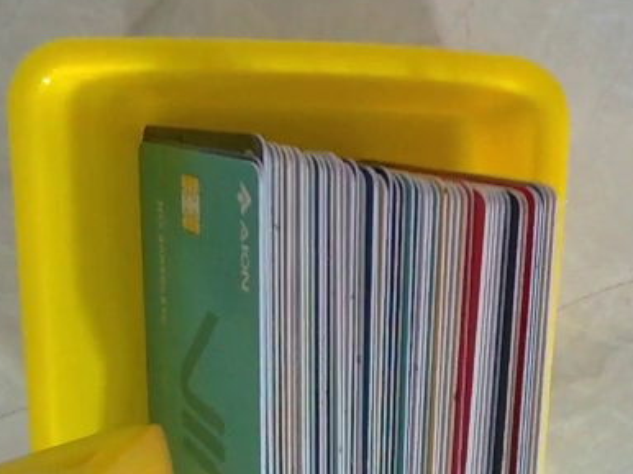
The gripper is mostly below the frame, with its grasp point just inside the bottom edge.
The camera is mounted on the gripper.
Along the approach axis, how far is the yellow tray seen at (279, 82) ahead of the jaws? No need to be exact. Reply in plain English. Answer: Approximately 42 mm.
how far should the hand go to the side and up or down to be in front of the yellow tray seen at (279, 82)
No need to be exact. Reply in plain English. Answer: It needs 23 mm to the left and 44 mm up.
